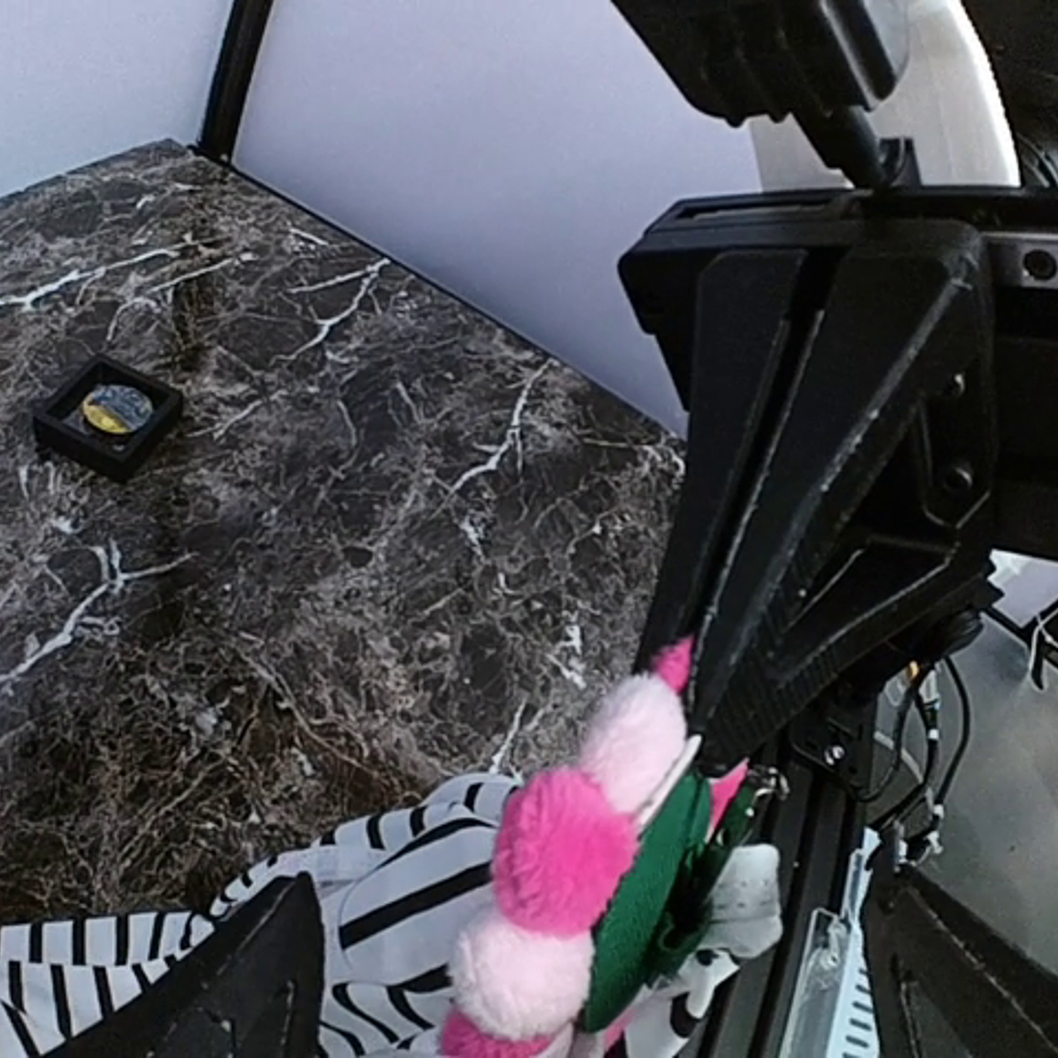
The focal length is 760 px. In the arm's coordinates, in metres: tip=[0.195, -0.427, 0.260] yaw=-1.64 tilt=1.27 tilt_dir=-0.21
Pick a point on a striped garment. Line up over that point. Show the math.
Striped garment: pixel (7, 992)
Where the gripper would land: (585, 922)
Gap right in the image ≈ -0.136 m
Gap up in the image ≈ -0.011 m
Image right, in the arm's axes = (cos(yaw), sin(yaw)) = (cos(-1.64), sin(-1.64)) = (-0.069, -0.998)
Image up, in the arm's axes = (-sin(yaw), cos(yaw)) = (0.998, -0.069)
Move = gap right × image right + gap up × image up = -0.136 × (-0.069, -0.998) + (-0.011) × (0.998, -0.069) = (-0.002, 0.136) m
Goal = tip + move = (0.195, -0.427) + (-0.002, 0.136) = (0.193, -0.291) m
Length of the move = √((-0.002)² + 0.136²) = 0.136 m
Already lined up (within 0.02 m)? 0.136 ≥ 0.02, so no
